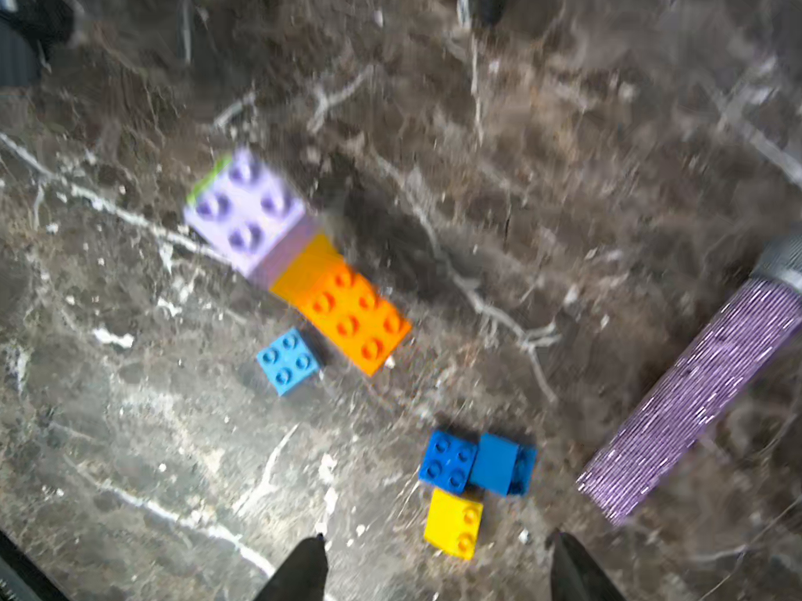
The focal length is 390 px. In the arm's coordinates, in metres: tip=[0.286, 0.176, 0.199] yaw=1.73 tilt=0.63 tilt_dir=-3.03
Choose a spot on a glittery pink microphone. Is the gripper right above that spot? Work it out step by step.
Glittery pink microphone: at (705, 385)
Spot straight below the gripper: (424, 458)
Gap right in the picture: about 0.181 m
Gap up in the picture: about 0.046 m
Picture right, in the arm's axes = (cos(yaw), sin(yaw)) = (cos(1.73), sin(1.73)) = (-0.159, 0.987)
Picture up, in the arm's axes = (-sin(yaw), cos(yaw)) = (-0.987, -0.159)
Move = gap right * picture right + gap up * picture up = 0.181 * (-0.159, 0.987) + 0.046 * (-0.987, -0.159) = (-0.074, 0.171) m
Goal = tip + move = (0.286, 0.176) + (-0.074, 0.171) = (0.212, 0.347) m
Length of the move = sqrt((-0.074)^2 + 0.171^2) = 0.186 m
Lined up (within 0.02 m)? 0.186 >= 0.02, so no
